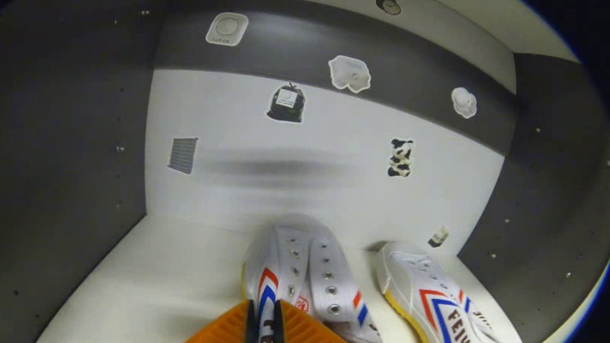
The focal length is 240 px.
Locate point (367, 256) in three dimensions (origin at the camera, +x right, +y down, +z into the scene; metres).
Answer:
(0.088, 0.125, 0.295)

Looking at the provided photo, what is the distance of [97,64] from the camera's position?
0.345 feet

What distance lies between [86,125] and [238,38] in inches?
6.42

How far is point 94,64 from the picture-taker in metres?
0.10

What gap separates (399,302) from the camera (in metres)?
0.18

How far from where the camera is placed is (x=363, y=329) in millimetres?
126

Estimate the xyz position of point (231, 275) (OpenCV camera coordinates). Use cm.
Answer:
(-6.9, 11.6, 20.5)

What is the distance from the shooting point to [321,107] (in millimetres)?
233

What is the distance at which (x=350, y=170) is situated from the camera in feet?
0.86

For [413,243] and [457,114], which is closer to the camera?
[457,114]

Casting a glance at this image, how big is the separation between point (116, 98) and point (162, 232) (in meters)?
0.18

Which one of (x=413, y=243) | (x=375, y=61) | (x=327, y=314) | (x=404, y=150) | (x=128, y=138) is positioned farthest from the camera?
(x=413, y=243)

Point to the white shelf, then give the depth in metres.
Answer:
(136, 285), 0.147 metres

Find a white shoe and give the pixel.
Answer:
(302, 275)

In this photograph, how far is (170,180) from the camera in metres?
0.24

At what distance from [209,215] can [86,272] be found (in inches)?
6.49

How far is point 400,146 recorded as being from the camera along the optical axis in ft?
0.85

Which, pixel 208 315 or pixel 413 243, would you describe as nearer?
pixel 208 315

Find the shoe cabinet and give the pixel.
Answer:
[40,150]

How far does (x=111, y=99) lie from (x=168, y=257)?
184 millimetres
